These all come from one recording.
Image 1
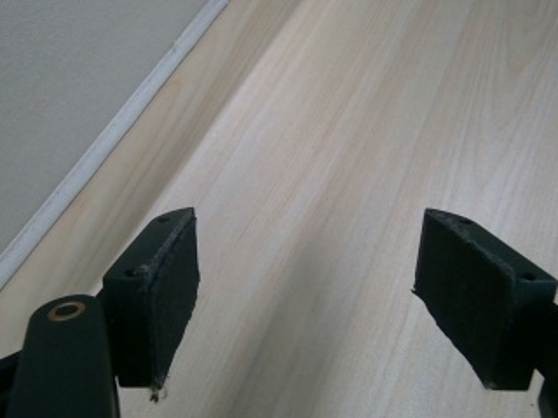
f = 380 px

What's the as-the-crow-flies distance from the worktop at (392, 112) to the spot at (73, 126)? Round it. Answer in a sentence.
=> I get 16 cm.
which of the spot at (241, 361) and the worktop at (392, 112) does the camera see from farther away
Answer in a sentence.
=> The worktop at (392, 112) is further.
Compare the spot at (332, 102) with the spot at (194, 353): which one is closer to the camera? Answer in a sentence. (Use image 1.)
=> It's the spot at (194, 353).
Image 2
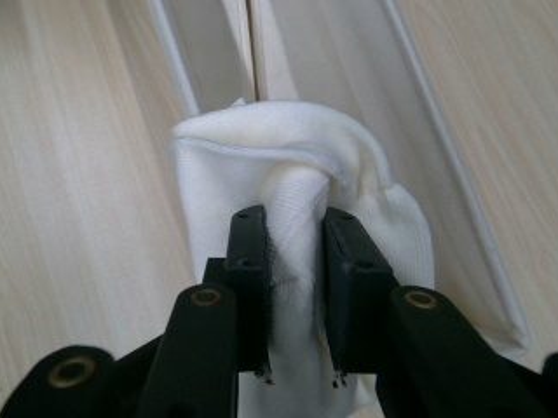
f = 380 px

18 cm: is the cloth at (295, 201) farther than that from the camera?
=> No
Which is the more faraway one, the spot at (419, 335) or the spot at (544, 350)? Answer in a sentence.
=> The spot at (544, 350) is further away.
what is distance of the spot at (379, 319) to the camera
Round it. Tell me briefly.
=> Close to 8 cm.
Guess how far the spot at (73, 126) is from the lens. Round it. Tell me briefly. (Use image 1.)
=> 16 cm or so.
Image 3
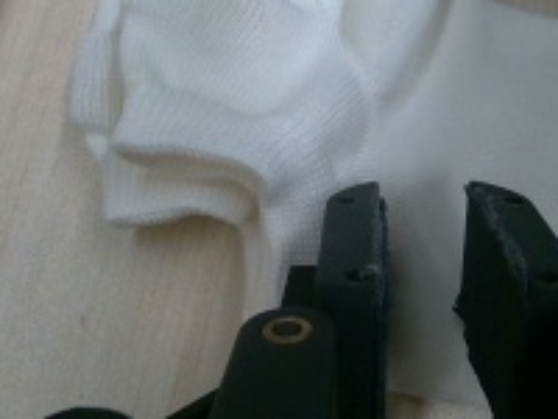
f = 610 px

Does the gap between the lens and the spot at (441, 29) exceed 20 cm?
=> No
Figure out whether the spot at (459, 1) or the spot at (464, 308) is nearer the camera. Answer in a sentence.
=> The spot at (464, 308) is closer.
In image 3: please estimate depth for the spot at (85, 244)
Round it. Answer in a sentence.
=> Its depth is about 12 cm.
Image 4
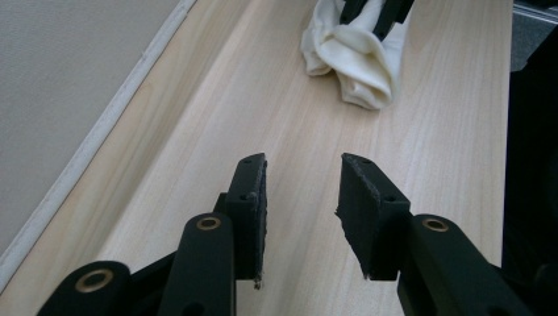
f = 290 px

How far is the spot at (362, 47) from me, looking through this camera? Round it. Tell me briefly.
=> 17 cm or so.
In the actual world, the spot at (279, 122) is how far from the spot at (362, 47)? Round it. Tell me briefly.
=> Approximately 7 cm.
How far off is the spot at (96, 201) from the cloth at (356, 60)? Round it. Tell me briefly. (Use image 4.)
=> Roughly 18 cm in a straight line.
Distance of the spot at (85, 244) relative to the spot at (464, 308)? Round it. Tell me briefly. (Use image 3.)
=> roughly 7 cm
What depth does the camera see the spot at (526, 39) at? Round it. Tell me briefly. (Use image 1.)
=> 23 cm.
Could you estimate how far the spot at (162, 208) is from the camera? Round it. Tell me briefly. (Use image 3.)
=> Somewhere near 10 cm.
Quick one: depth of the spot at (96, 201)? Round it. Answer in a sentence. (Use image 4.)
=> The spot at (96, 201) sits about 16 cm away.
